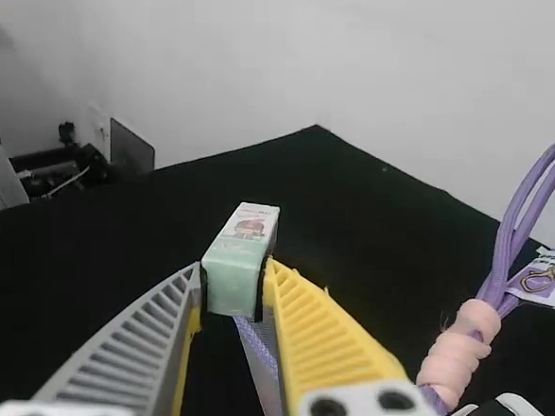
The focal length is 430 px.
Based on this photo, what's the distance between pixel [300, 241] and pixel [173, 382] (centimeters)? 50.7
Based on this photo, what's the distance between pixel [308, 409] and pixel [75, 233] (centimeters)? 53.2
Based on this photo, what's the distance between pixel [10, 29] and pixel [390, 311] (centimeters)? 179.2
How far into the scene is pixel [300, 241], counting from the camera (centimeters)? 59.8
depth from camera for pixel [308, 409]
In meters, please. 0.076
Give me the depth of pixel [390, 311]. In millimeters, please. 505
